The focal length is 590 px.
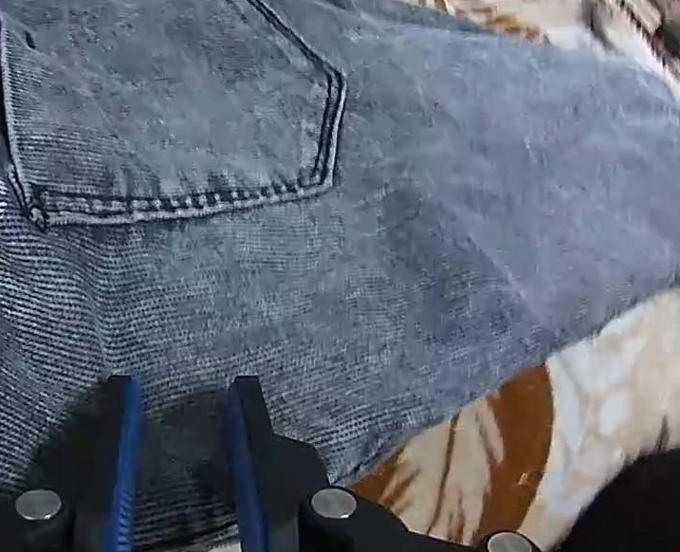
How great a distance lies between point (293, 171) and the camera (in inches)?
6.92

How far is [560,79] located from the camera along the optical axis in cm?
31.3

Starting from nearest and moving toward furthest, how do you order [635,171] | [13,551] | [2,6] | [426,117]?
[13,551], [2,6], [426,117], [635,171]

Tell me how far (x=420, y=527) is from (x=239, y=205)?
0.12 metres

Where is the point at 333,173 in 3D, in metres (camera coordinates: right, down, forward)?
(-0.002, -0.033, 0.186)

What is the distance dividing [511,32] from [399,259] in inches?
12.33

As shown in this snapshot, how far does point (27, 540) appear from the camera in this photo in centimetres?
6.4

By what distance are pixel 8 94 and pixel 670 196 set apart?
1.149 ft

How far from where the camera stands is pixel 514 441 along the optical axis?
208 mm

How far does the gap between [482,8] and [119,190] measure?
1.253 ft

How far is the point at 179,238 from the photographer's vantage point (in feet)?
0.46

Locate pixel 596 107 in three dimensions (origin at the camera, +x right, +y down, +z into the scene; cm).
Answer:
(15.9, -9.4, 31.6)

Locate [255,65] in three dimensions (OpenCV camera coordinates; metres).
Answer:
(-0.028, -0.074, 0.197)

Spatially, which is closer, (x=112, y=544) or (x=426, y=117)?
(x=112, y=544)

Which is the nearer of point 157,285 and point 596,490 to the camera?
point 157,285

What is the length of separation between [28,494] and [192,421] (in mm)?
53

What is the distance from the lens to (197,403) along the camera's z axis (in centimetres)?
12.7

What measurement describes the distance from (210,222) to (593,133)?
0.805 ft

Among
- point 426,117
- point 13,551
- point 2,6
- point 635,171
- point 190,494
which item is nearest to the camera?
point 13,551

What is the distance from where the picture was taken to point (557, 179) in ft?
0.86

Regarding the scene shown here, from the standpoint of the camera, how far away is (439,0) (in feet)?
1.27

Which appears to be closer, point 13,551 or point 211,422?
point 13,551

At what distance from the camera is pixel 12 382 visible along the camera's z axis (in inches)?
3.75
